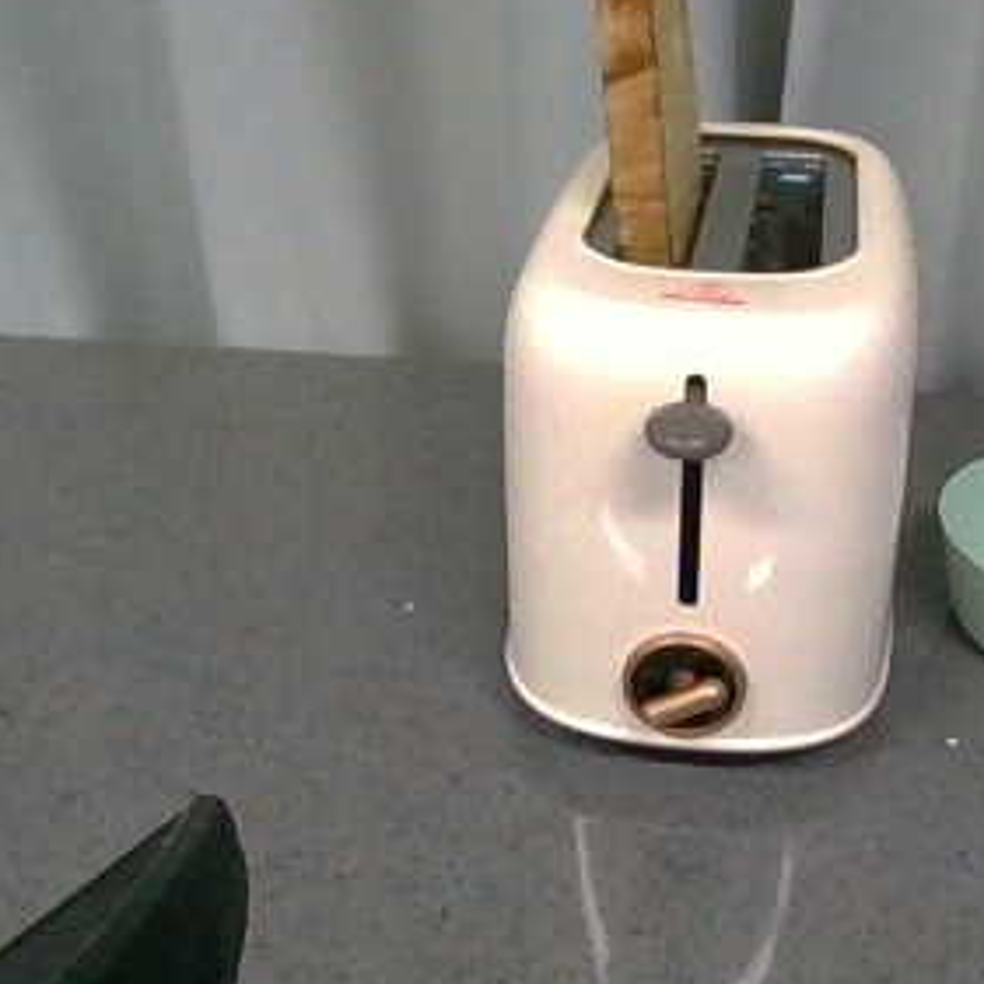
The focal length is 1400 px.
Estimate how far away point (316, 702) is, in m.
0.503
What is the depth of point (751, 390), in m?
0.390
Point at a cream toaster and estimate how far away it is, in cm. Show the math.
Location: (709, 411)
Edge pixels: (506, 437), (905, 437)
Size in the image = 905 - 506 = 399 px
True size ~ 12.0 cm
Depth = focal length * true size / size in the image = 1400 * 12.0 / 399 = 42.1 cm
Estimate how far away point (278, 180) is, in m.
0.710
